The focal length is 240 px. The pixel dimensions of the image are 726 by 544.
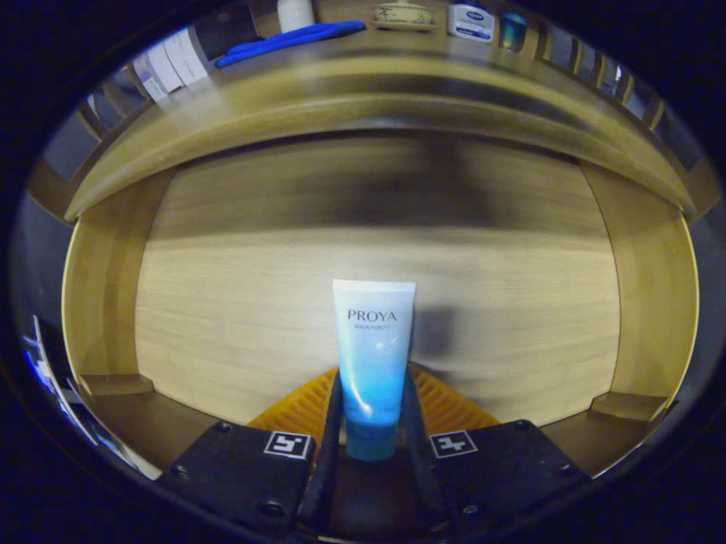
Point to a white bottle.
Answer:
(295, 12)

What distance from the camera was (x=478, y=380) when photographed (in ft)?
0.44

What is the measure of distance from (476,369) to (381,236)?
0.12 meters

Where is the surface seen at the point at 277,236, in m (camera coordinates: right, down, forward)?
(-0.064, -0.030, 0.172)

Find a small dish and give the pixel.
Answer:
[403,16]

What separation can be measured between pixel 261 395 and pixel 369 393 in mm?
89

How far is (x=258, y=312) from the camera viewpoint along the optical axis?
0.517 ft

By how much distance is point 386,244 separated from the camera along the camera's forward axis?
0.532 feet

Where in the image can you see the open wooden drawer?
(113, 302)

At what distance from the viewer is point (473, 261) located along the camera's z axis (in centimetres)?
15.3

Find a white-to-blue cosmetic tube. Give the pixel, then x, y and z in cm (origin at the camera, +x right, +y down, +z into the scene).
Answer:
(372, 354), at (0.4, 4.5, 11.1)

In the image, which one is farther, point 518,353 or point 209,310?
point 209,310

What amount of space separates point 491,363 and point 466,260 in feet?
0.27

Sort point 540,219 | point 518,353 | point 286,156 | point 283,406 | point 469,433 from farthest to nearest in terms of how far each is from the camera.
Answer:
point 286,156 > point 540,219 > point 518,353 > point 283,406 > point 469,433

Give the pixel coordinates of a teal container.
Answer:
[513, 30]

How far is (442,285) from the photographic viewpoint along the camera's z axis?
152 mm

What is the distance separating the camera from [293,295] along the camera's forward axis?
15.9cm

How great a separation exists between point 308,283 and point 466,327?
0.359 feet

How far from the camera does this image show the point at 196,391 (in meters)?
0.14

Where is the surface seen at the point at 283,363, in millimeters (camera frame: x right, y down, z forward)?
(-54, 70, 147)

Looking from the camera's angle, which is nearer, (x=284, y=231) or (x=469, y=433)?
(x=469, y=433)

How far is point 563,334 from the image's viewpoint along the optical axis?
0.426ft
